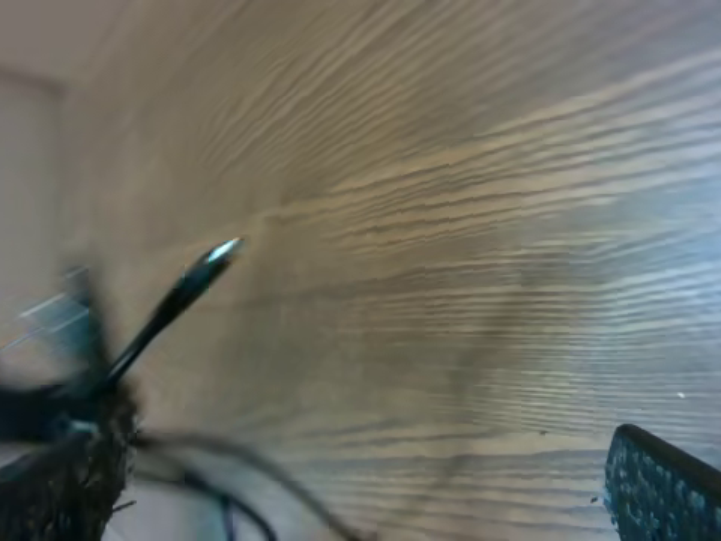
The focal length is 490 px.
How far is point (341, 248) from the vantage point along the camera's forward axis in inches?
13.98

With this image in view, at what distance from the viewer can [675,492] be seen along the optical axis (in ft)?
0.241

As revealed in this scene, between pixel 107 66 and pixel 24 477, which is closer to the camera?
pixel 24 477

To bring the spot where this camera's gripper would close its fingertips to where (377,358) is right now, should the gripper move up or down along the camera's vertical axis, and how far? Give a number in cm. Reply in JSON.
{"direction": "down", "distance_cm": 2.4}

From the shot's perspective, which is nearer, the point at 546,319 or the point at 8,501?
the point at 8,501

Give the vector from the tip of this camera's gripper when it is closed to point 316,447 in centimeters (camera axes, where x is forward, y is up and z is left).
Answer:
(27.4, -9.9, 3.5)

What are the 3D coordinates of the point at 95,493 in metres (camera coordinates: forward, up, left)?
(0.082, -0.037, 0.044)

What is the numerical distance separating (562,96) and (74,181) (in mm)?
883

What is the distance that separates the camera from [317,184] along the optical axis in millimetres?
378

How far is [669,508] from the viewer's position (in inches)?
2.97

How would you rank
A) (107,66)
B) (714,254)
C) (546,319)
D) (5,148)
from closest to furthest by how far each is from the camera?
(714,254), (546,319), (107,66), (5,148)

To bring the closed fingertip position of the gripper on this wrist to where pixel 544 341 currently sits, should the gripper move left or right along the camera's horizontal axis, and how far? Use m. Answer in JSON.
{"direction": "right", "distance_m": 0.091}

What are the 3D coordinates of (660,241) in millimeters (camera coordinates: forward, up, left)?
(208, 13, -131)

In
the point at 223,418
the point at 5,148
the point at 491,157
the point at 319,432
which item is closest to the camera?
the point at 491,157

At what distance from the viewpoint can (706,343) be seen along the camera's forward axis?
194 millimetres

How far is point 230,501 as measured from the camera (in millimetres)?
456

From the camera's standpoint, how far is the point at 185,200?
0.544 metres

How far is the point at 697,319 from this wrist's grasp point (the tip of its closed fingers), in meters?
0.172

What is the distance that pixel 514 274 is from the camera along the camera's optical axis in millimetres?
257

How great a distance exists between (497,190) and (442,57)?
0.309 feet

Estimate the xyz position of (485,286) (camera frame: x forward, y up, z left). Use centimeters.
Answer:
(26.9, -0.9, -7.0)

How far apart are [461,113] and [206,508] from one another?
0.443 meters

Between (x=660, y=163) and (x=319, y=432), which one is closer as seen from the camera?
(x=660, y=163)

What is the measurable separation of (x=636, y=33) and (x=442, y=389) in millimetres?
207

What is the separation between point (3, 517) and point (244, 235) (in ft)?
1.309

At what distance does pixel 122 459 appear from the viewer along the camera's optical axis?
0.092 metres

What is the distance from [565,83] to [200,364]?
0.423 m
